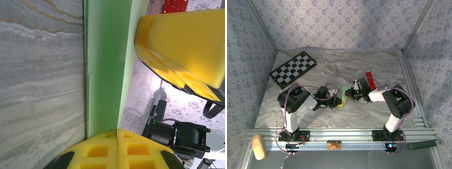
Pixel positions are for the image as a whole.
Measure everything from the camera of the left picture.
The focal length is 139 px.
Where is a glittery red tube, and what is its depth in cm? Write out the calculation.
Location: (174, 5)
Edge pixels: (163, 7), (186, 7)
Size in the image = 186 - 163 = 23 px
Physical size ≈ 3.8 cm
Depth = focal length · physical size / size in the image = 139 · 3.8 / 23 = 23.0 cm
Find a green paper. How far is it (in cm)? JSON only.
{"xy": [105, 63], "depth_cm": 6.7}
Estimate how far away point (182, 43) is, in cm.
6.1
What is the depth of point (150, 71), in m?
0.253
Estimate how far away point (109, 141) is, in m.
0.072
